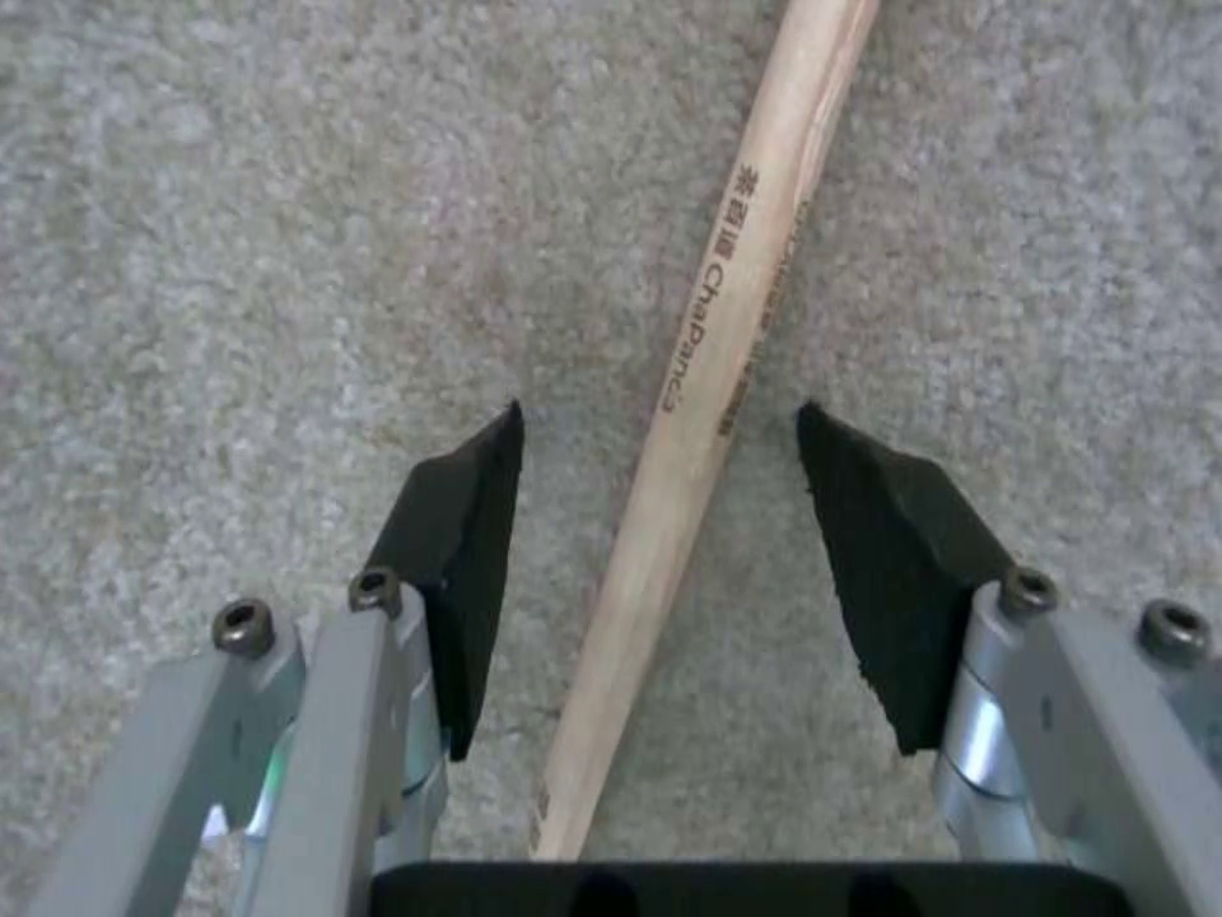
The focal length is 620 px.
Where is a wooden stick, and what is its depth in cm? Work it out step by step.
Pixel: (695, 381)
Endpoints: (653, 410), (730, 437)
Size in the image = sqrt((730 - 653)^2 + (437 - 410)^2) = 82 px
Real size ≈ 1.6 cm
Distance = focal length * real size / size in the image = 620 * 1.6 / 82 = 12.1 cm
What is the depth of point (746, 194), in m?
0.113
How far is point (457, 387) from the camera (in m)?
0.134
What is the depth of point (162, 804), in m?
0.058
